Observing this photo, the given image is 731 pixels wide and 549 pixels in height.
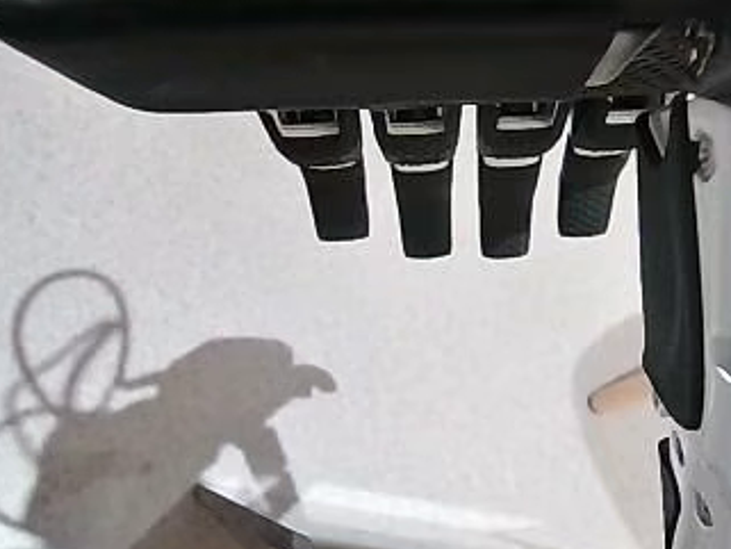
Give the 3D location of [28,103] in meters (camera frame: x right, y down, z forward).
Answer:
(-0.269, -0.137, 0.644)

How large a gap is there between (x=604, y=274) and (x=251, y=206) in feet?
1.30

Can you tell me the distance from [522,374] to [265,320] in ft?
0.84

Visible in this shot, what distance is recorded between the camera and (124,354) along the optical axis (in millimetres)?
591

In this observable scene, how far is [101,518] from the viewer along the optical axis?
1.780ft

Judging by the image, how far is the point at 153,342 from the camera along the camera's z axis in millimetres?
602

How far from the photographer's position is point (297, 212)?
69.5cm

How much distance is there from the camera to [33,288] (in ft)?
1.93

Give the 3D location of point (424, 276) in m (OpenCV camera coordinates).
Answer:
(0.059, 0.003, 0.720)

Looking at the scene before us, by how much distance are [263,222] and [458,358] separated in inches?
8.68

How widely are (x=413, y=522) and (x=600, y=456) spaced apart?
0.22 metres

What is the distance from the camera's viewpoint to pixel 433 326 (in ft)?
2.29

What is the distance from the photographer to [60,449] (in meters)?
0.55

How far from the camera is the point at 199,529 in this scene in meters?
0.56

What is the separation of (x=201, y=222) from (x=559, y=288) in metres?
0.37

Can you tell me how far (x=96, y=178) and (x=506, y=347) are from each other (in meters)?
0.40

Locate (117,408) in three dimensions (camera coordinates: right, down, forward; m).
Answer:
(-0.182, 0.101, 0.574)

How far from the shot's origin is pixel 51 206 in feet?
2.02
